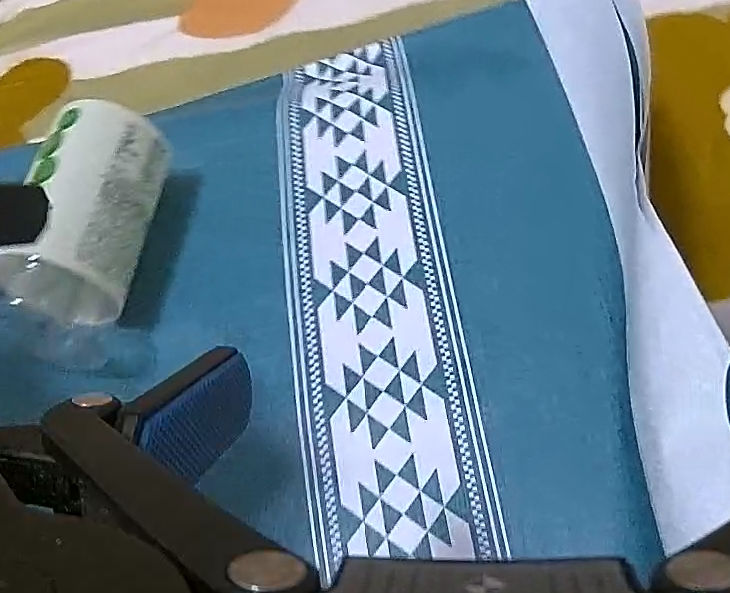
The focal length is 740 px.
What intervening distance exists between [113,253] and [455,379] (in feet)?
0.486

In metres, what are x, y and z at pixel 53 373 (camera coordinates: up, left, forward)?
(-0.039, 0.144, 0.322)

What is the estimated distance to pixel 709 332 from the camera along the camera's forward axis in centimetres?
22.1

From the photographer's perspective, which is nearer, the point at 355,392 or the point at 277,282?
the point at 355,392

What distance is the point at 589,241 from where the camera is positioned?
12.00 inches

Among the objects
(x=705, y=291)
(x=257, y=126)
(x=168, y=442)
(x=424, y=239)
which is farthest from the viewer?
(x=705, y=291)

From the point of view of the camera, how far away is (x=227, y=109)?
1.251 feet

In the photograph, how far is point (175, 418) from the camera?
111 mm

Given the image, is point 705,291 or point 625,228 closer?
point 625,228

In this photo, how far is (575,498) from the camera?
258 millimetres

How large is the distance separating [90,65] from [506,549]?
63.5cm

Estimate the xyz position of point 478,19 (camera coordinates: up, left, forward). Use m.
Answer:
(0.151, -0.060, 0.383)

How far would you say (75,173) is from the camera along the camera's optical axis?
0.966 feet

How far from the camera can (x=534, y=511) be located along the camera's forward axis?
0.260m

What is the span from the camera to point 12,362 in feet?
1.073

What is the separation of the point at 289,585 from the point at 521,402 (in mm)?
228

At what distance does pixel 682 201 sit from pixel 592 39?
141 millimetres

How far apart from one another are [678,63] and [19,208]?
0.430m

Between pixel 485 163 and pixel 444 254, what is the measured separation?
0.051 meters

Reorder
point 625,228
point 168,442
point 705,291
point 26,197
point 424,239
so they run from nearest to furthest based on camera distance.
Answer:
1. point 168,442
2. point 26,197
3. point 625,228
4. point 424,239
5. point 705,291

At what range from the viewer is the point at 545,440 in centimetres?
27.1

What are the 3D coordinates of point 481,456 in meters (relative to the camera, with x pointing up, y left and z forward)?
(-0.061, -0.042, 0.273)

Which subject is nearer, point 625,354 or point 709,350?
point 709,350
